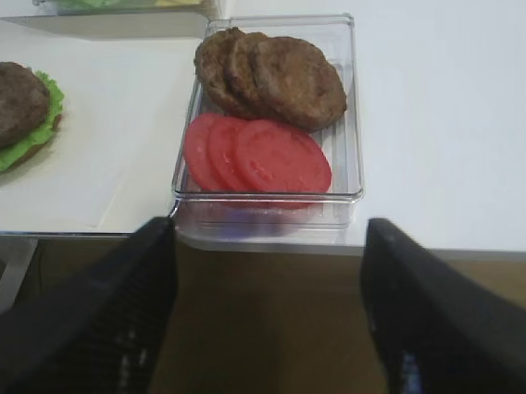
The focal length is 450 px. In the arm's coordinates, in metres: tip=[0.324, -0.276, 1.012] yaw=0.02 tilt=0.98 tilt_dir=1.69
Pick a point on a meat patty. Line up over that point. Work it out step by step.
Meat patty: at (10, 98)
Spot straight below the gripper: (313, 371)
Error right in the image ≈ -0.242 m
Error up in the image ≈ 0.210 m
Image right, in the arm's axes = (cos(yaw), sin(yaw)) = (cos(0.02), sin(0.02)) = (1.000, 0.020)
Image up, in the arm's axes = (-sin(yaw), cos(yaw)) = (-0.020, 1.000)
Move = error right × image right + error up × image up = -0.242 × (1.000, 0.020) + 0.210 × (-0.020, 1.000) = (-0.246, 0.205) m
Target = tip + move = (0.324, -0.276) + (-0.246, 0.205) = (0.078, -0.071) m
Length of the move = √((-0.246)² + 0.205²) = 0.320 m
Lined up before moving (within 0.02 m)? 0.320 ≥ 0.02, so no
